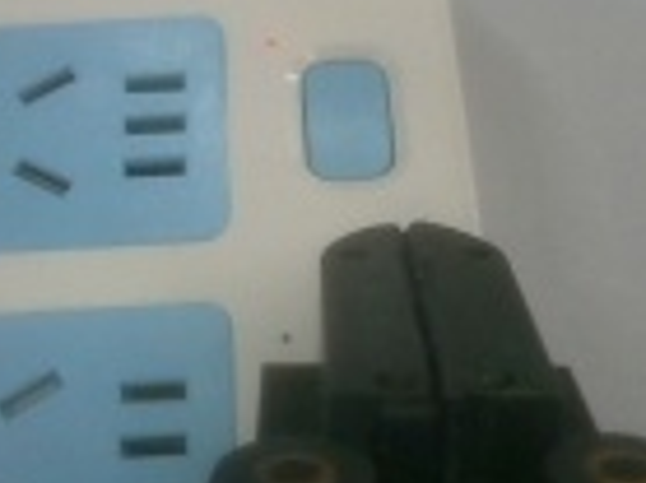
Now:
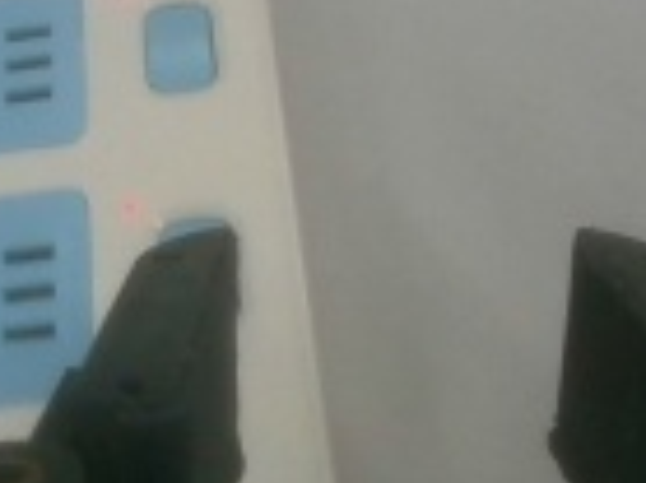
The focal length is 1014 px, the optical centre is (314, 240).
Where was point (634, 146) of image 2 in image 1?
out of view
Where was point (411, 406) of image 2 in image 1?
out of view
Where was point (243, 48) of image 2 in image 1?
hidden
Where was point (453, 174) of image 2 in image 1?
out of view
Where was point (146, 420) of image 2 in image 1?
on the gripper
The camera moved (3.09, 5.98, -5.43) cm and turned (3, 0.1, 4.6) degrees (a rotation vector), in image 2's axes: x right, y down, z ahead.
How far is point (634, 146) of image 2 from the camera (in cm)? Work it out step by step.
In image 1: out of view, so can't triangulate
Depth by eye ≈ 19.1 cm
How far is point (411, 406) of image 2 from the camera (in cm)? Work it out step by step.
In image 1: out of view, so can't triangulate
Depth by eye ≈ 17.0 cm
